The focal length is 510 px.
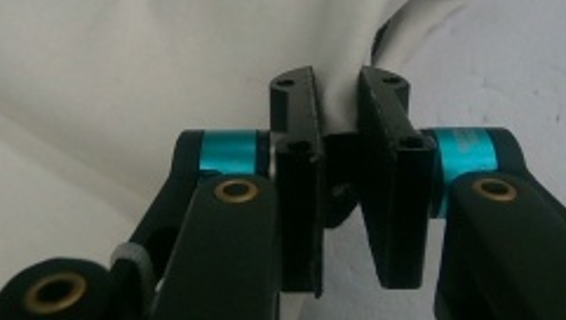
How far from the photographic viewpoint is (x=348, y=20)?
0.404 feet

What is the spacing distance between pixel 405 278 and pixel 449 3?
10.1 cm

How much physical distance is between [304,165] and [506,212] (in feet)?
0.09

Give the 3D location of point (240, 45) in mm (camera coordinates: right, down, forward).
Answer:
(-12, -34, 148)

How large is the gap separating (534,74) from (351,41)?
6.1 cm

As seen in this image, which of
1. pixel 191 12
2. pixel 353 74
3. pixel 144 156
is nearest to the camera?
pixel 353 74

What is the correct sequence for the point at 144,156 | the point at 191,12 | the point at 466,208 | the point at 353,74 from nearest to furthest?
the point at 466,208, the point at 353,74, the point at 144,156, the point at 191,12

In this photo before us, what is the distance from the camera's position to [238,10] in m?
0.15

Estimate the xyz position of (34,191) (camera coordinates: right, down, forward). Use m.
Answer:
(-0.064, 0.008, 0.133)

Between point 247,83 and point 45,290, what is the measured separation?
92 millimetres

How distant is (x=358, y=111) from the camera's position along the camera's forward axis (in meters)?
0.10

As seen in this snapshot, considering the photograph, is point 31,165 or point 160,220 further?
point 31,165

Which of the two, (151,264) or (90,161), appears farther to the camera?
(90,161)

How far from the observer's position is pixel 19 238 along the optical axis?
5.03 inches

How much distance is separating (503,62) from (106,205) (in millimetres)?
117

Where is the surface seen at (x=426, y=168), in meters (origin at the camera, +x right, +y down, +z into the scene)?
(0.022, 0.001, 0.078)

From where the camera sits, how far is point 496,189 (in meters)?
0.07

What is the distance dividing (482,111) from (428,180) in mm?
70

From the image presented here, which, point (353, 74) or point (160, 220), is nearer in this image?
point (160, 220)

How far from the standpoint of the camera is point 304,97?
0.10 meters

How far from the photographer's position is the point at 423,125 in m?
0.14

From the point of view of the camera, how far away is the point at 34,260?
0.12m

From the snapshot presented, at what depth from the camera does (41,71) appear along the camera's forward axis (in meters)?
0.15
